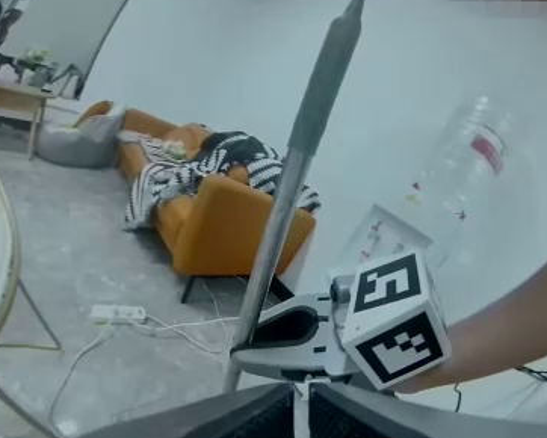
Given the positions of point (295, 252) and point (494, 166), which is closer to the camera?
point (494, 166)

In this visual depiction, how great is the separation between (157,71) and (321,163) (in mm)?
2096

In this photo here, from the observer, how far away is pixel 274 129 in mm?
1598

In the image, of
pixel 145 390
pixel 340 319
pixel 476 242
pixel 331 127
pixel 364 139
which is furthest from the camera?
pixel 331 127

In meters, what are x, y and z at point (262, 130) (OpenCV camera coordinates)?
(-0.087, -0.649, 1.678)

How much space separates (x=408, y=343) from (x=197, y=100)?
2804 mm

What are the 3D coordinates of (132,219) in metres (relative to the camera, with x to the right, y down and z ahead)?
(-0.761, -0.019, 1.161)

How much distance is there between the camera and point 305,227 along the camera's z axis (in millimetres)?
1222

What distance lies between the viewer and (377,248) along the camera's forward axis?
710 millimetres

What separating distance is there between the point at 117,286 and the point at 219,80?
83.97 inches

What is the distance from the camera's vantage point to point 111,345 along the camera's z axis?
1.866ft

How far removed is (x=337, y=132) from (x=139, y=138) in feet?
4.578

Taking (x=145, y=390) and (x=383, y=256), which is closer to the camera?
(x=145, y=390)

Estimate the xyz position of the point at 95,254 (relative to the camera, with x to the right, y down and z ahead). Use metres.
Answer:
(-0.797, 0.125, 0.895)

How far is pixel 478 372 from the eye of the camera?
127 mm

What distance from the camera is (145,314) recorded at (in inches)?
28.53

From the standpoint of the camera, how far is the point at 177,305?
34.55 inches

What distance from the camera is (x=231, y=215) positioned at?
0.853 m

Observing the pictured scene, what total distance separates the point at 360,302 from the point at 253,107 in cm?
190.5

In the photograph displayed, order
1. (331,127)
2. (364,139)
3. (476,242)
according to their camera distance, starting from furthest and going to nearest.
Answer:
1. (331,127)
2. (364,139)
3. (476,242)

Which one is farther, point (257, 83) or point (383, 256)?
point (257, 83)

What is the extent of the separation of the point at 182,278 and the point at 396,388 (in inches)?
42.21

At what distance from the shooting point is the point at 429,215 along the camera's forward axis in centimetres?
58.8
